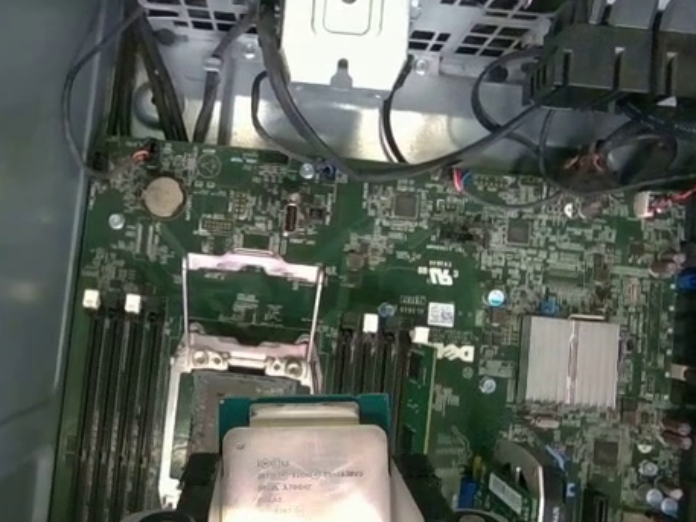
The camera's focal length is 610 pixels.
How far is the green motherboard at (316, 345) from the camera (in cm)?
30.6
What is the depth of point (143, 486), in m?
0.299
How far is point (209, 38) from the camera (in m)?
0.331
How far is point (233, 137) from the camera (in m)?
0.326
